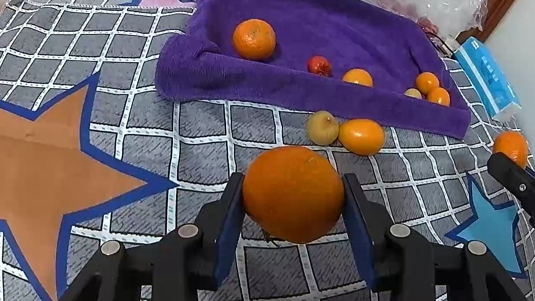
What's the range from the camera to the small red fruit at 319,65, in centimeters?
25.6
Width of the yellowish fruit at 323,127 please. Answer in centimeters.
2.7
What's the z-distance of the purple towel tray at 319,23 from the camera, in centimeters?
35.3
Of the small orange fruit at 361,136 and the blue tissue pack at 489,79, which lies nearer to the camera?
small orange fruit
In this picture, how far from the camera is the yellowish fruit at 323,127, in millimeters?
212
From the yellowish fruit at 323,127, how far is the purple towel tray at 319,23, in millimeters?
195
